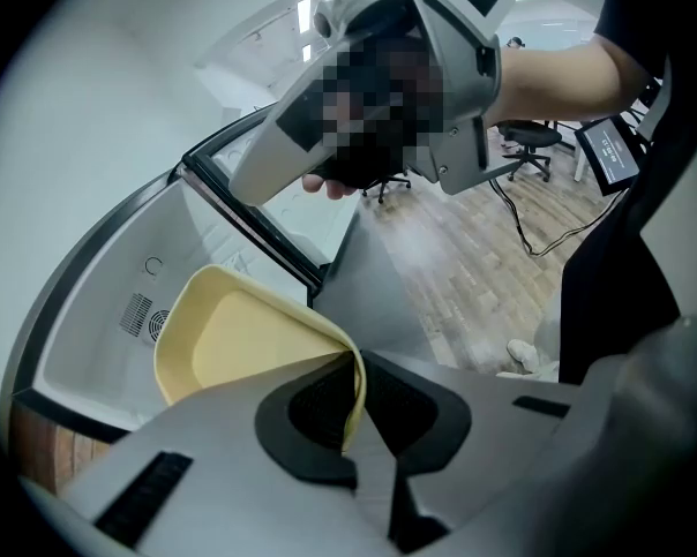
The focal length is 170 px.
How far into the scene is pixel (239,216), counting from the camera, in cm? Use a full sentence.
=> Measured from the camera, pixel (239,216) is 32.3 cm away.
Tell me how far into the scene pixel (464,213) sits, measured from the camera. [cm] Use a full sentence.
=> In this image, the depth of pixel (464,213) is roughly 134.7 cm.
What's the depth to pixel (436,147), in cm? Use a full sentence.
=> Pixel (436,147) is at a depth of 7.3 cm.
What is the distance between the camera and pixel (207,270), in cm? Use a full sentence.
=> The estimated depth of pixel (207,270) from the camera is 13.3 cm.
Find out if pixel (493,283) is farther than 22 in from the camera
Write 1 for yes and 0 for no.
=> 1
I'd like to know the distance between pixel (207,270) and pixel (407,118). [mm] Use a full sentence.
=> Pixel (207,270) and pixel (407,118) sit about 184 mm from each other.
